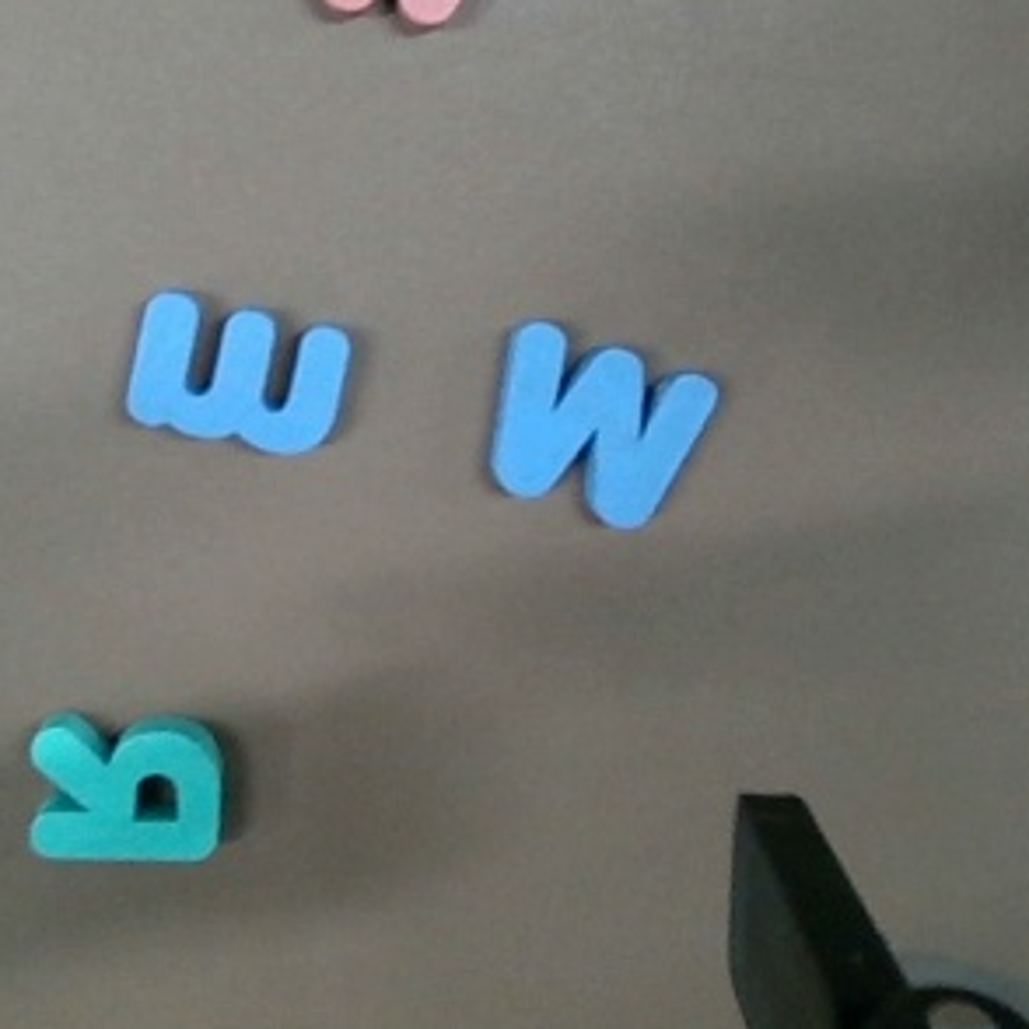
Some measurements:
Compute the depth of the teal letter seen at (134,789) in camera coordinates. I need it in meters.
About 0.248 meters.
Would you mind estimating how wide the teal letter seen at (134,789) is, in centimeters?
About 3.4 centimeters.
